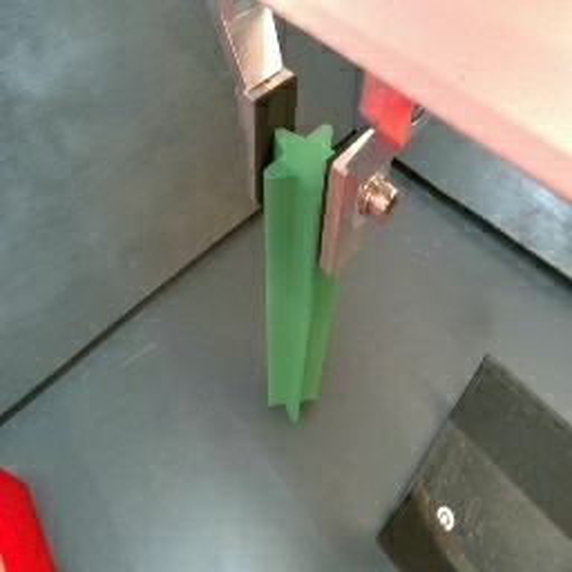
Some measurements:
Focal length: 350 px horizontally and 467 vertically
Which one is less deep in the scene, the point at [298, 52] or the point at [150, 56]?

the point at [150, 56]

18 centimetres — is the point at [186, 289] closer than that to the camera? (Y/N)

N

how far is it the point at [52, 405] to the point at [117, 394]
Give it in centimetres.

4.6 centimetres

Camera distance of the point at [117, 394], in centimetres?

25.2 centimetres

